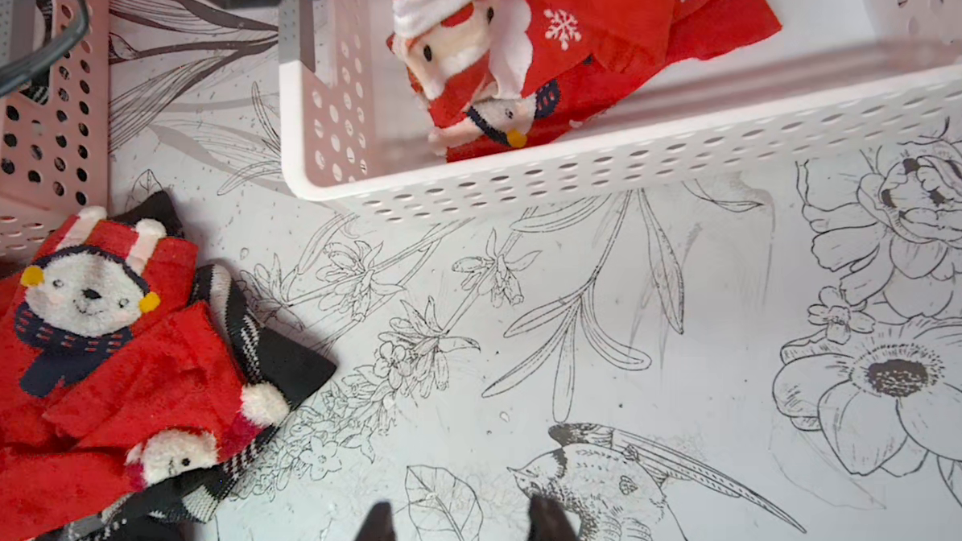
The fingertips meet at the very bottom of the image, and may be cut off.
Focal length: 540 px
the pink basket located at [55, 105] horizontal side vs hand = Left
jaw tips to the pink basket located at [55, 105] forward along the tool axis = 25.3 centimeters
